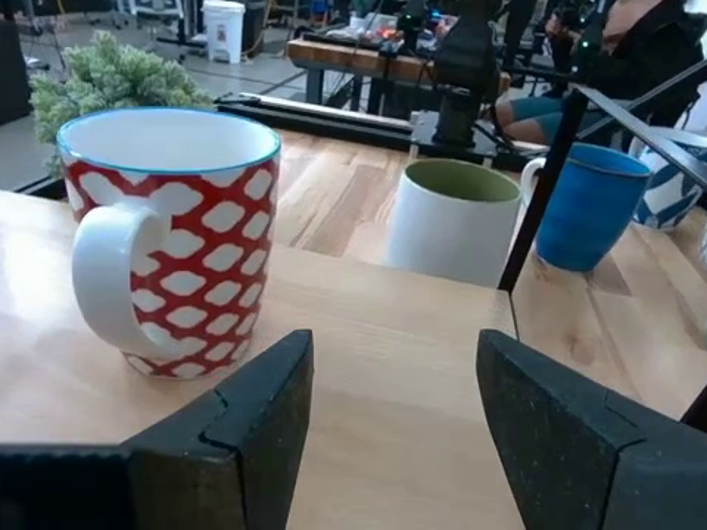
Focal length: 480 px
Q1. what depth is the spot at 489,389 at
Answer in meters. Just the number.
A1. 0.096

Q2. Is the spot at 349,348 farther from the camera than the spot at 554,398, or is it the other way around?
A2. spot at 349,348

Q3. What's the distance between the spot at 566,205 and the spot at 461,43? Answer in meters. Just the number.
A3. 0.312

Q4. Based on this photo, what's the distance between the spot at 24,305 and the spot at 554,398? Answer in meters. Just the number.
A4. 0.268

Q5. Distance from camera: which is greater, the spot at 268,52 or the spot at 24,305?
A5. spot at 268,52

